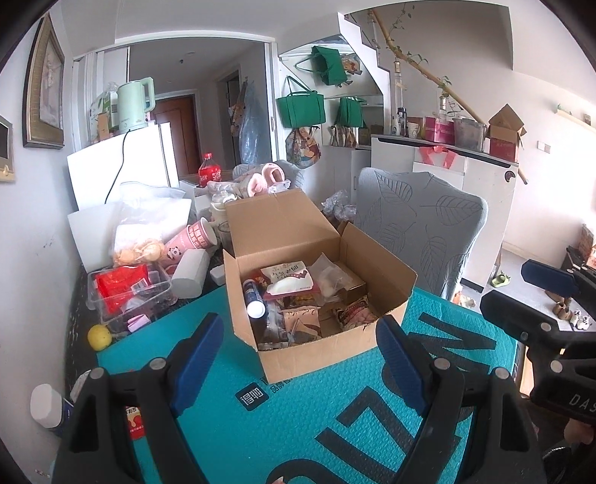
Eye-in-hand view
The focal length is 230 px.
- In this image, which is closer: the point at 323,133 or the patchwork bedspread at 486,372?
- can't see any patchwork bedspread
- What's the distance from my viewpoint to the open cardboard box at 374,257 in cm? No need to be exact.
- approx. 41 centimeters
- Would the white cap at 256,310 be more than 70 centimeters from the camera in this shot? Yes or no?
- no
